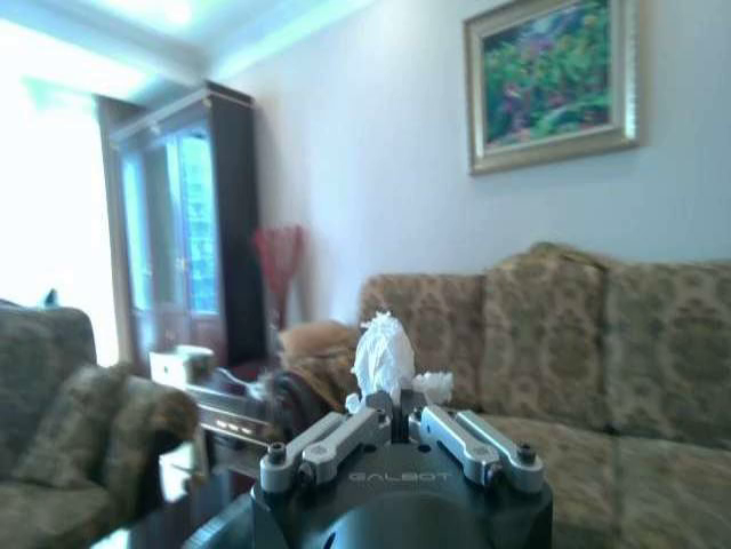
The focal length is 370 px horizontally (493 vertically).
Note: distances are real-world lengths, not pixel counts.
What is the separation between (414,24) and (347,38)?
508 millimetres

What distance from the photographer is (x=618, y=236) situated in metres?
1.794

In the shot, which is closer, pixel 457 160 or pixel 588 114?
pixel 588 114

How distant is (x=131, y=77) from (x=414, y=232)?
8.386 feet

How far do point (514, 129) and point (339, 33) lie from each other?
1.338 meters

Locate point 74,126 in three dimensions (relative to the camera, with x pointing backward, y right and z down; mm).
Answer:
(-3461, -2758, -1076)

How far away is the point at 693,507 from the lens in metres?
1.063

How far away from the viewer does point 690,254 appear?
1654mm

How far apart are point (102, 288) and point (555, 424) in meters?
4.018

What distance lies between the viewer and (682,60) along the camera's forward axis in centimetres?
164.1

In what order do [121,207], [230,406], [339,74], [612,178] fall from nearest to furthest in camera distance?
1. [612,178]
2. [230,406]
3. [339,74]
4. [121,207]

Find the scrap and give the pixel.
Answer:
(382, 353)

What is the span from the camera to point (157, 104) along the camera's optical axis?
3.590 metres

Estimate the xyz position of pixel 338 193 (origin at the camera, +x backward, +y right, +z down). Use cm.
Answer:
(-268.4, -21.9, -46.5)

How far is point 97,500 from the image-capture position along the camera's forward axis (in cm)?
136.7

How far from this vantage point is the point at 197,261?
3003mm

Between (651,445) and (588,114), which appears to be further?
(588,114)

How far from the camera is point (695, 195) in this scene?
1.637 meters
